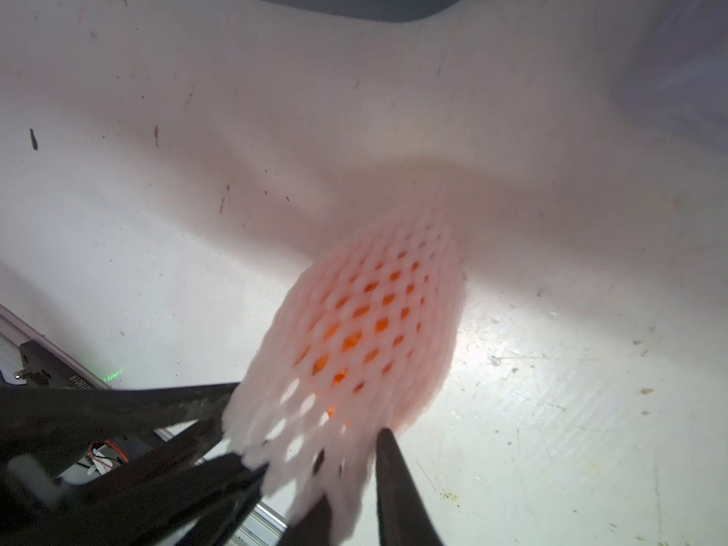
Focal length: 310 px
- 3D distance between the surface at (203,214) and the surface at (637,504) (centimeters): 26
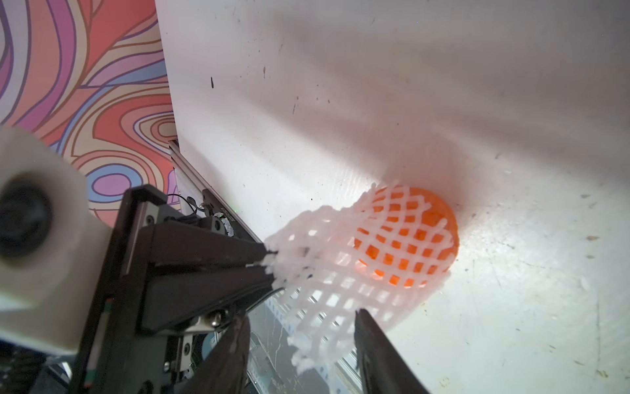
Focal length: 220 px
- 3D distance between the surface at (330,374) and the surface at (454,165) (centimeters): 32
